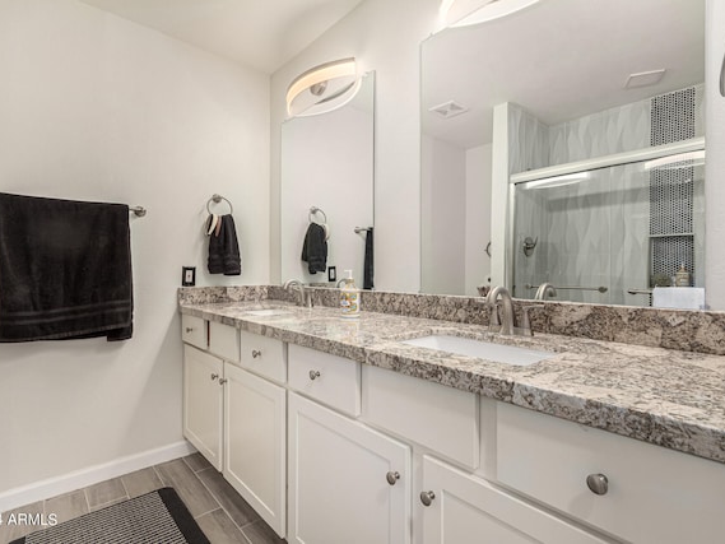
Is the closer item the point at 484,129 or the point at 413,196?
the point at 484,129

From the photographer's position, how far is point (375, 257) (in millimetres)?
1811

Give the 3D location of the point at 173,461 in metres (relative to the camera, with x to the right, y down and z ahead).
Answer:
(-1.03, 1.04, 2.12)

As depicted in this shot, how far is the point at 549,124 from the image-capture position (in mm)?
1167

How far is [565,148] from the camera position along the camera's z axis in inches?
44.7

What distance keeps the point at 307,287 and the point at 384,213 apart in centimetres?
67

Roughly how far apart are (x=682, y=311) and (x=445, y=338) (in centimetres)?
63

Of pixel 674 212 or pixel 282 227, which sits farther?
pixel 282 227

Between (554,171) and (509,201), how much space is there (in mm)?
174

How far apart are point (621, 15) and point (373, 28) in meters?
1.09

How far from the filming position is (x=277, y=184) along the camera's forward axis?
2.48 m

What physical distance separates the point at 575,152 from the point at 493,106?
36cm

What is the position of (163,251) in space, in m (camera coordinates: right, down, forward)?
(-1.09, -0.11, 2.12)

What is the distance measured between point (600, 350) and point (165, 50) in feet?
8.16

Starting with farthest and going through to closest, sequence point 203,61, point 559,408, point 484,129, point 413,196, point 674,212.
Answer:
1. point 203,61
2. point 413,196
3. point 484,129
4. point 674,212
5. point 559,408

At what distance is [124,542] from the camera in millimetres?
1468

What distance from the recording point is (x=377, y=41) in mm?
1765

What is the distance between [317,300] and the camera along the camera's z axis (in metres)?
2.08

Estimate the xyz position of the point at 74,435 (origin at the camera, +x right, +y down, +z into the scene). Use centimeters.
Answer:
(-138, 78, 187)

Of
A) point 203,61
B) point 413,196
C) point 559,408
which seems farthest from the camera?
point 203,61

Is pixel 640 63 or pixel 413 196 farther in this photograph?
pixel 413 196

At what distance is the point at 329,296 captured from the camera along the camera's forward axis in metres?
2.01

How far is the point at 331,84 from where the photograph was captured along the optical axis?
2011 mm
